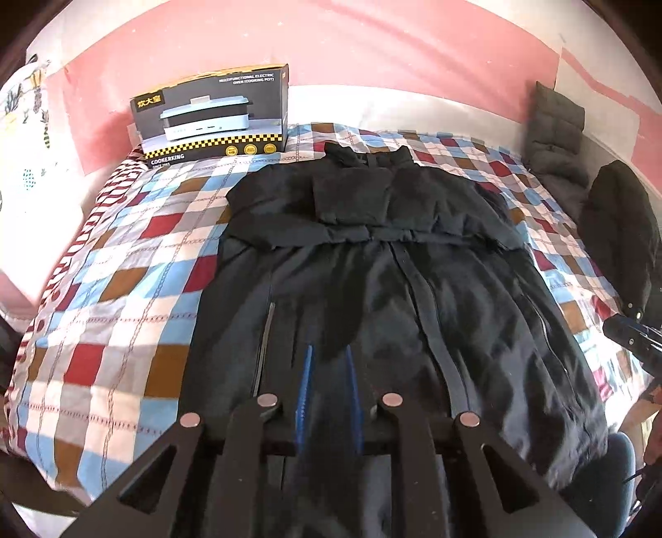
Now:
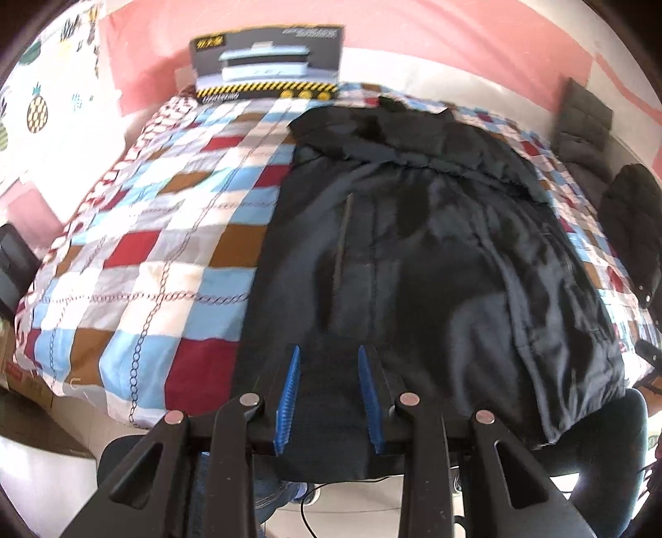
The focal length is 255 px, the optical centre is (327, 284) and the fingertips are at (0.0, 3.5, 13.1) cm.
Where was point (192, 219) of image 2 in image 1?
[129, 334]
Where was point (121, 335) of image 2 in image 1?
[88, 453]
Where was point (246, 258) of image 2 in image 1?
[174, 388]
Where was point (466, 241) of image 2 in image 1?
[408, 348]
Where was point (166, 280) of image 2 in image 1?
[112, 408]
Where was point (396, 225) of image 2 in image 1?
[321, 345]
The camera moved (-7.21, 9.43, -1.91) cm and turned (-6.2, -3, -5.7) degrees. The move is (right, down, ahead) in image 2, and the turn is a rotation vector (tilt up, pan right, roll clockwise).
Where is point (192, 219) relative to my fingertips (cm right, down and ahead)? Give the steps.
In image 1: (129, 334)
Lens distortion: too large to triangulate
Depth ~ 28.2 cm
Right of the camera ~ -17.1 cm
Down from the camera ~ -8.2 cm
Offset = (right, down, depth) - fingertips = (-17.1, -8.2, 28.2) - (0.0, 3.5, 13.1) = (-17.1, -11.7, 15.1) cm
Would closing now pinch that exact spot? no
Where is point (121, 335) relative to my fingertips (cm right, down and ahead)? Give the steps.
In image 1: (88, 453)
Lens distortion: too large to triangulate
Depth ~ 18.3 cm
Right of the camera ~ -19.9 cm
Down from the camera ~ 4.9 cm
Offset = (right, down, depth) - fingertips = (-19.9, 4.9, 18.3) - (0.0, 3.5, 13.1) = (-19.9, 1.4, 5.2) cm
Would closing now pinch that exact spot? no
